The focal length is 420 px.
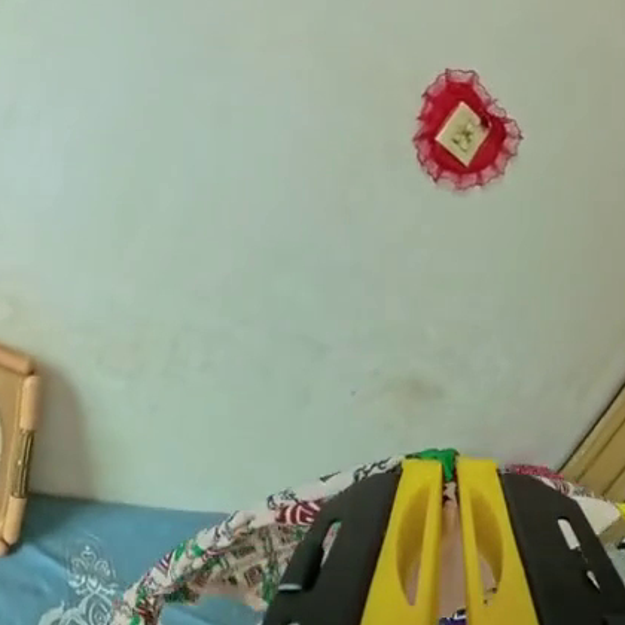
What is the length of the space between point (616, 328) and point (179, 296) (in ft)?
5.260

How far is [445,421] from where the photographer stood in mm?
1260

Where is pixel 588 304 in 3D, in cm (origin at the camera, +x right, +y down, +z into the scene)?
(96.2, -9.3, 131.1)

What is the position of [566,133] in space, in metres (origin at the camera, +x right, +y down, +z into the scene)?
(0.619, -0.544, 0.996)

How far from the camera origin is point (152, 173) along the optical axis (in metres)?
0.745

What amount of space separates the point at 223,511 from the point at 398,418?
1.825 feet

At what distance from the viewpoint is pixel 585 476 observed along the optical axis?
5.157ft

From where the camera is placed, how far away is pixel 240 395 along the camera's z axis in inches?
37.79

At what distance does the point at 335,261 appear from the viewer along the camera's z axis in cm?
93.2

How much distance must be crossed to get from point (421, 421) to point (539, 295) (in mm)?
548

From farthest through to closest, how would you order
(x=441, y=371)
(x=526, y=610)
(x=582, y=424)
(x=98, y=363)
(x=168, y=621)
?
1. (x=582, y=424)
2. (x=441, y=371)
3. (x=98, y=363)
4. (x=168, y=621)
5. (x=526, y=610)

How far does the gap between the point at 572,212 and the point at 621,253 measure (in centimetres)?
37.0

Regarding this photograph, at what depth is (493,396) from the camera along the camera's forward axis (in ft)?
4.280

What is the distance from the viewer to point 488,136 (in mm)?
935

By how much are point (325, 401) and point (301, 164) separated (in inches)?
21.93

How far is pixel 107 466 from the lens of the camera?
0.882m

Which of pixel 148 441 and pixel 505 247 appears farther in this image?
pixel 505 247

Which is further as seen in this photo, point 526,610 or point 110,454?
point 110,454

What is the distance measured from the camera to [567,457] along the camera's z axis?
1.713m

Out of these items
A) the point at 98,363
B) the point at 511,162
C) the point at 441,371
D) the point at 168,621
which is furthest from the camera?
the point at 441,371

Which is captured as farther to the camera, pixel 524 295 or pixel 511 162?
pixel 524 295

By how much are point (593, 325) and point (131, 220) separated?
150.2 cm

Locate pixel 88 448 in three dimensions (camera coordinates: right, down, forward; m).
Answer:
(-0.505, 0.245, 0.852)
